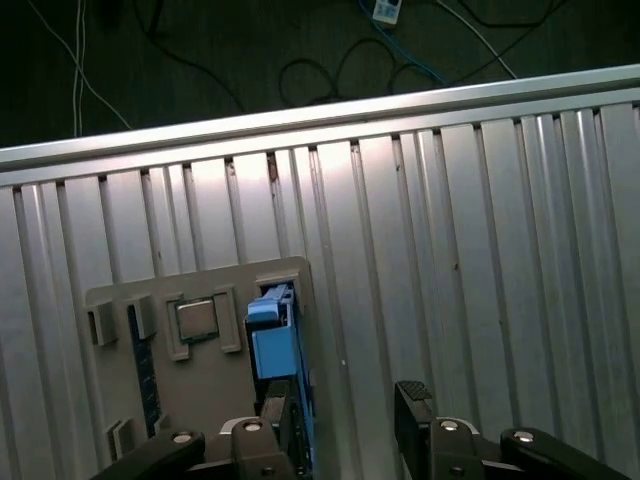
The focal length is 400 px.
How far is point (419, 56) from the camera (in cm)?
122.1
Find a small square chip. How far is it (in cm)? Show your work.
Position in the image: (197, 320)
Endpoints: (194, 301), (200, 339)
Size in pixels = √((200 − 194)² + (339 − 301)²) = 38 px
Actual size ≈ 3.5 cm
Depth = focal length × actual size / size in pixels = 400 × 3.5 / 38 = 36.8 cm
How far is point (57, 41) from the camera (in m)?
1.202
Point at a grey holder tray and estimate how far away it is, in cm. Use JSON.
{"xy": [201, 384], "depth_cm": 36.5}
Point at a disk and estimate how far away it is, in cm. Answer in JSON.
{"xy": [275, 341], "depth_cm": 21.6}
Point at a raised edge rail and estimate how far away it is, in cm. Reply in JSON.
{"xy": [301, 114], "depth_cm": 37.4}
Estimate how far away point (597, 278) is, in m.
0.384
